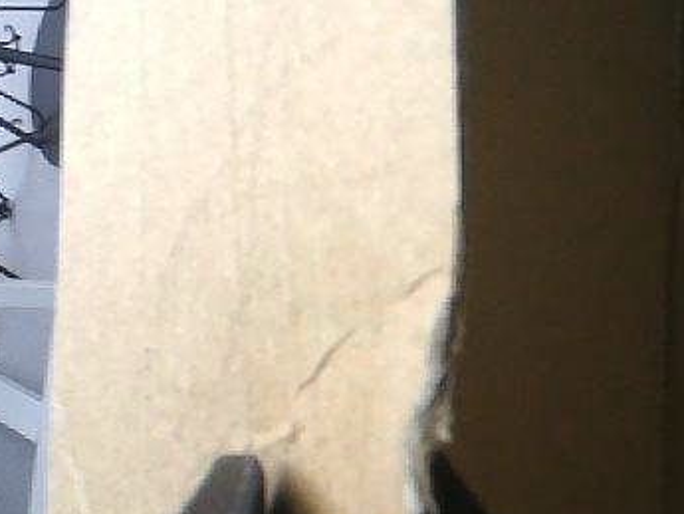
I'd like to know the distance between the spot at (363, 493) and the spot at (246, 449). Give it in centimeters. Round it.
2 cm
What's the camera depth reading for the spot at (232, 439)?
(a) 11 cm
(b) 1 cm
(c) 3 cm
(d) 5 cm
a
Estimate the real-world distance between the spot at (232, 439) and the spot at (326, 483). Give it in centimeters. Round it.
2 cm
